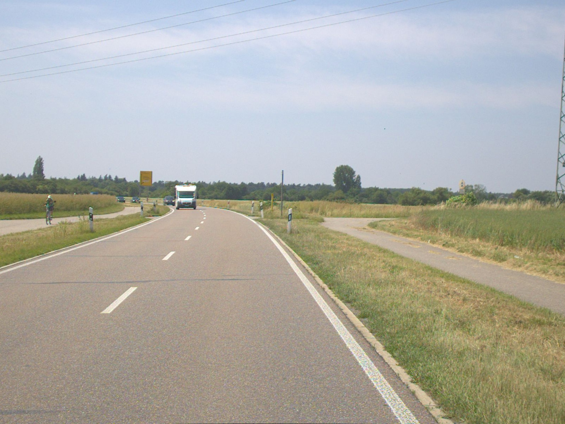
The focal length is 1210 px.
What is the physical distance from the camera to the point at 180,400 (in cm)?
891

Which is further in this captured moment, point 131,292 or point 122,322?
point 131,292

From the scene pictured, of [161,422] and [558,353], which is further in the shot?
[558,353]

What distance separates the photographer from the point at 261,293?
18033mm

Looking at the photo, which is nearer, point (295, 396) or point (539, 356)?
point (295, 396)

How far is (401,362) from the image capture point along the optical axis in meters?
11.0

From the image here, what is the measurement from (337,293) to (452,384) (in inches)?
350

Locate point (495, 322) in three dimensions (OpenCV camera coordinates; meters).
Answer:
(2.44, 1.26, 13.91)

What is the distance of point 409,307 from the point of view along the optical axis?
15.2 meters

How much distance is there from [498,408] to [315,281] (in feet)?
40.5

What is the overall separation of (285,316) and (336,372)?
4.42m

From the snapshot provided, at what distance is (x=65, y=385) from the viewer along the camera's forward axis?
9.56m

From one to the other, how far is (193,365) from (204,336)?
1905mm

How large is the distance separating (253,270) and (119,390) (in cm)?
1381

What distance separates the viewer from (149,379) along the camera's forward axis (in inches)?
383

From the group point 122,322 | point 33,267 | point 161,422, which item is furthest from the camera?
point 33,267

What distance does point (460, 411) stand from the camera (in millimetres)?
8472

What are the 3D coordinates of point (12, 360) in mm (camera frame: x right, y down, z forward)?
(-2419, 1323, 10824)

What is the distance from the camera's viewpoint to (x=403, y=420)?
817 centimetres

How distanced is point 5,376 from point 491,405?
4.03 meters

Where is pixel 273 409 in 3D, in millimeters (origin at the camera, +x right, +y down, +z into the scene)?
(-64, 1363, 8412)

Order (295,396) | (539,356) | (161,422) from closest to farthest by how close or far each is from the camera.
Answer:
(161,422), (295,396), (539,356)

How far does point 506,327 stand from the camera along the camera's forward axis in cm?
1326
